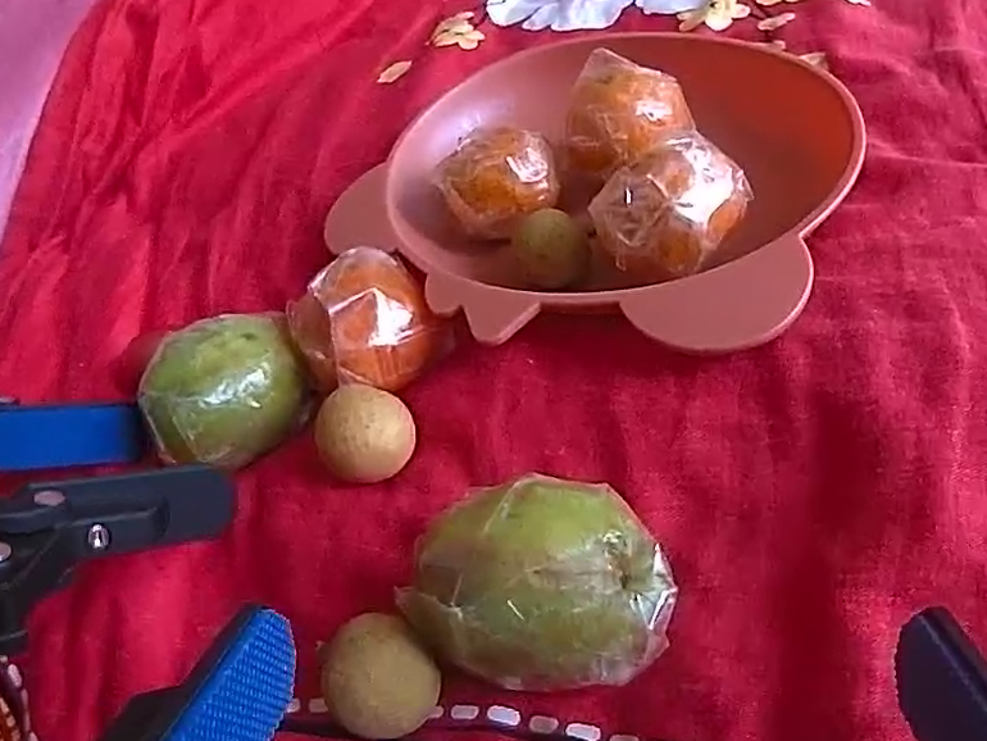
(1) Along the viewing direction, how far away is the plastic-wrapped green fruit seen at <541, 585>?
a. 93 mm
b. 135 mm
c. 197 mm
Solution: b.
(2) Width of the plastic-wrapped green fruit seen at <541, 585> please.
a. 26 mm
b. 14 mm
c. 50 mm
Solution: c.
(3) What's the distance to the salmon-pink bowl seen at <763, 104> from the camera position?
a. 110 mm
b. 240 mm
Solution: b.
(4) dist the small brown fruit seen at <378, 671> to the salmon-pink bowl seen at <763, 104>?
a. 92 mm
b. 982 mm
c. 203 mm
d. 446 mm
Solution: c.
